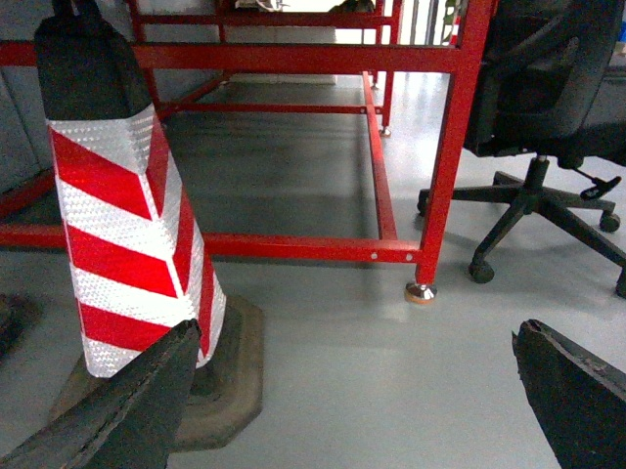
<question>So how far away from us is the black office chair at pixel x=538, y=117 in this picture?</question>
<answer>Approx. 33.6 inches</answer>
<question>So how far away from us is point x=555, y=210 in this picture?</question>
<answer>Approx. 43.4 inches</answer>
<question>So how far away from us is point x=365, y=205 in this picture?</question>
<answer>Approx. 56.0 inches</answer>
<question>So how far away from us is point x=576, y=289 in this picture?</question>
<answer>Approx. 40.3 inches</answer>
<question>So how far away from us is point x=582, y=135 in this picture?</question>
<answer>Approx. 32.9 inches</answer>
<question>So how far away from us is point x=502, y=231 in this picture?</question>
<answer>Approx. 41.8 inches</answer>
